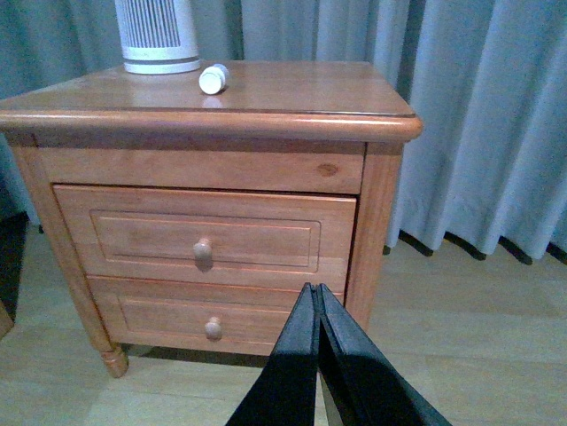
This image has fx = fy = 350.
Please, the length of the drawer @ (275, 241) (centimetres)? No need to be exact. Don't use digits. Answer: Thirty-eight centimetres.
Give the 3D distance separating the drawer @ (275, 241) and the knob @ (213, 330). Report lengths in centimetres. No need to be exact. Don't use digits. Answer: Twenty centimetres.
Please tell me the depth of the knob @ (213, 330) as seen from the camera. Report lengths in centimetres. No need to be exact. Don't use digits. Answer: Fifty-four centimetres.
